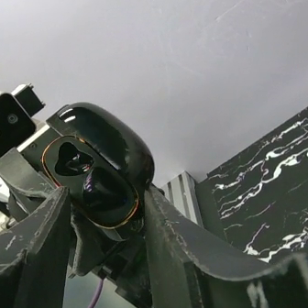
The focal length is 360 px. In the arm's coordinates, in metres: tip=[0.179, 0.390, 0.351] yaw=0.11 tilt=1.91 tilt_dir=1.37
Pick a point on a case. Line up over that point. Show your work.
Case: pixel (87, 165)
Going straight down, the gripper lands at: (105, 195)
Error right in the image ≈ 0.002 m
Error up in the image ≈ 0.006 m
Image right, in the arm's axes = (cos(yaw), sin(yaw)) = (cos(0.11), sin(0.11)) = (0.994, 0.110)
Image up, in the arm's axes = (-sin(yaw), cos(yaw)) = (-0.110, 0.994)
Move = error right * image right + error up * image up = 0.002 * (0.994, 0.110) + 0.006 * (-0.110, 0.994) = (0.001, 0.006) m
Target = tip + move = (0.179, 0.390) + (0.001, 0.006) = (0.180, 0.396) m
Distance to move = sqrt(0.001^2 + 0.006^2) = 0.006 m
Lined up to begin with (within 0.02 m)? 0.006 < 0.02, so yes
